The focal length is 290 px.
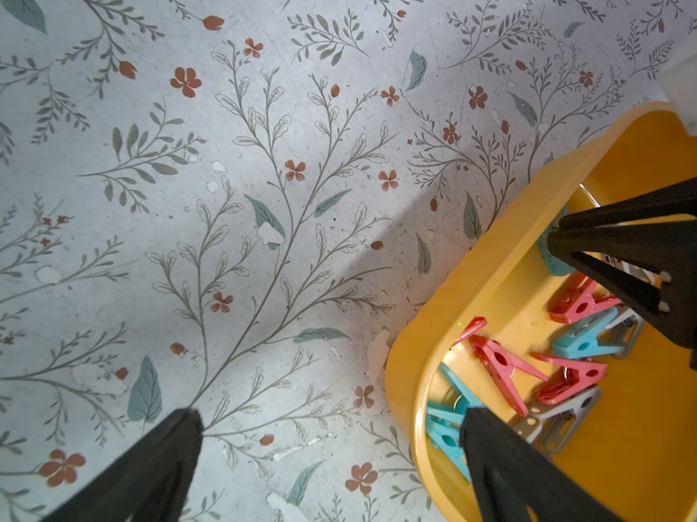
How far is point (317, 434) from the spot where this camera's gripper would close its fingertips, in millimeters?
99

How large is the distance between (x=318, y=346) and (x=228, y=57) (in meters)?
0.175

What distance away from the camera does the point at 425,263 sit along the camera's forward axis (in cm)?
19.7

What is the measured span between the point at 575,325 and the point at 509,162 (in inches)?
4.76

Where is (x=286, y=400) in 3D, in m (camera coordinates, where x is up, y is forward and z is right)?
(-0.079, 0.177, -0.038)

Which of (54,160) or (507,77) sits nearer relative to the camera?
(54,160)

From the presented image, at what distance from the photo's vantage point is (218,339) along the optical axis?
0.171m

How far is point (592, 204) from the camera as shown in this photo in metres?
0.225

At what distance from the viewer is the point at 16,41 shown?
0.500 ft

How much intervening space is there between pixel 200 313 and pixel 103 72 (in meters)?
0.139

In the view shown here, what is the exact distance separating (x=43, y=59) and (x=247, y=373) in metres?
0.197

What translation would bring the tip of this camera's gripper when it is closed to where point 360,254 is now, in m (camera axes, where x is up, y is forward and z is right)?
(0.054, 0.092, 0.008)

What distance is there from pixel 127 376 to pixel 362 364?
0.133 meters

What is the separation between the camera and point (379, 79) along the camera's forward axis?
0.194m

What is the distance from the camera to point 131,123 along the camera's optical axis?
0.166 metres

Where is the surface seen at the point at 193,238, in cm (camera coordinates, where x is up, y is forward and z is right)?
(1.3, 17.1, -9.1)

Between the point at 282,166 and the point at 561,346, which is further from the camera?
the point at 561,346

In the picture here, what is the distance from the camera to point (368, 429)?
0.188 m

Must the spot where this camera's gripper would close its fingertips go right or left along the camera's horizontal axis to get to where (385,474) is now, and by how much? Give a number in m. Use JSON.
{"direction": "right", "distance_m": 0.024}

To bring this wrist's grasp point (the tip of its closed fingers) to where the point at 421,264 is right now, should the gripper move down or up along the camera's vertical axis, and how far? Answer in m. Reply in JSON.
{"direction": "up", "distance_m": 0.048}

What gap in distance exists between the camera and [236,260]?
17.5 centimetres

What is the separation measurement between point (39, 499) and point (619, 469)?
0.332m

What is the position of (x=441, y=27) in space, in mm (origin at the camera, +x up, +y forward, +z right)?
(154, 205, 65)

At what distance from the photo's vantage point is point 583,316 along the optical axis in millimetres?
207

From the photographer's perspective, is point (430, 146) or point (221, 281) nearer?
point (221, 281)
